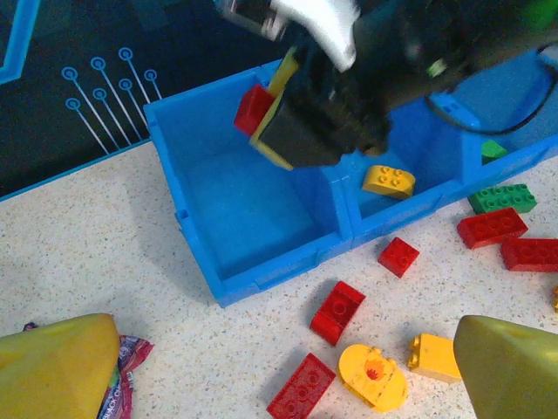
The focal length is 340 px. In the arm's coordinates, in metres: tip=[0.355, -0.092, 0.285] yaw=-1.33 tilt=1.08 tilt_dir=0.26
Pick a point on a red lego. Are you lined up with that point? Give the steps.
Red lego: at (312, 377)
Going straight down, the gripper lands at: (299, 410)
Gap right in the image ≈ 0.014 m
Gap up in the image ≈ 0.027 m
Image right, in the arm's axes = (cos(yaw), sin(yaw)) = (cos(-1.33), sin(-1.33)) = (0.238, -0.971)
Image up, in the arm's axes = (-sin(yaw), cos(yaw)) = (0.971, 0.238)
Move = gap right × image right + gap up × image up = 0.014 × (0.238, -0.971) + 0.027 × (0.971, 0.238) = (0.030, -0.007) m
Goal = tip + move = (0.355, -0.092) + (0.030, -0.007) = (0.385, -0.099) m
Length of the move = √(0.030² + (-0.007)²) = 0.031 m
Lined up (within 0.02 m)? 0.031 ≥ 0.02, so no
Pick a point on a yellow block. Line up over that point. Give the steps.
Yellow block: at (432, 358)
Going straight down, the gripper lands at: (299, 410)
Gap right in the image ≈ 0.123 m
Gap up in the image ≈ 0.040 m
Image right, in the arm's axes = (cos(yaw), sin(yaw)) = (cos(-1.33), sin(-1.33)) = (0.238, -0.971)
Image up, in the arm's axes = (-sin(yaw), cos(yaw)) = (0.971, 0.238)
Move = gap right × image right + gap up × image up = 0.123 × (0.238, -0.971) + 0.040 × (0.971, 0.238) = (0.068, -0.110) m
Goal = tip + move = (0.355, -0.092) + (0.068, -0.110) = (0.423, -0.202) m
Length of the move = √(0.068² + (-0.110)²) = 0.129 m
Already lined up (within 0.02 m)? 0.129 ≥ 0.02, so no
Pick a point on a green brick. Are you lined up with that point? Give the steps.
Green brick: at (489, 200)
Going straight down, the gripper lands at: (299, 410)
Gap right in the image ≈ 0.233 m
Gap up in the image ≈ 0.216 m
Image right, in the arm's axes = (cos(yaw), sin(yaw)) = (cos(-1.33), sin(-1.33)) = (0.238, -0.971)
Image up, in the arm's axes = (-sin(yaw), cos(yaw)) = (0.971, 0.238)
Move = gap right × image right + gap up × image up = 0.233 × (0.238, -0.971) + 0.216 × (0.971, 0.238) = (0.265, -0.175) m
Goal = tip + move = (0.355, -0.092) + (0.265, -0.175) = (0.620, -0.267) m
Length of the move = √(0.265² + (-0.175)²) = 0.318 m
Lined up (within 0.02 m)? 0.318 ≥ 0.02, so no
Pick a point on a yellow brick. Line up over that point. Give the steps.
Yellow brick: at (392, 182)
Going straight down, the gripper lands at: (299, 410)
Gap right in the image ≈ 0.123 m
Gap up in the image ≈ 0.246 m
Image right, in the arm's axes = (cos(yaw), sin(yaw)) = (cos(-1.33), sin(-1.33)) = (0.238, -0.971)
Image up, in the arm's axes = (-sin(yaw), cos(yaw)) = (0.971, 0.238)
Move = gap right × image right + gap up × image up = 0.123 × (0.238, -0.971) + 0.246 × (0.971, 0.238) = (0.268, -0.061) m
Goal = tip + move = (0.355, -0.092) + (0.268, -0.061) = (0.623, -0.153) m
Length of the move = √(0.268² + (-0.061)²) = 0.275 m
Already lined up (within 0.02 m)? 0.275 ≥ 0.02, so no
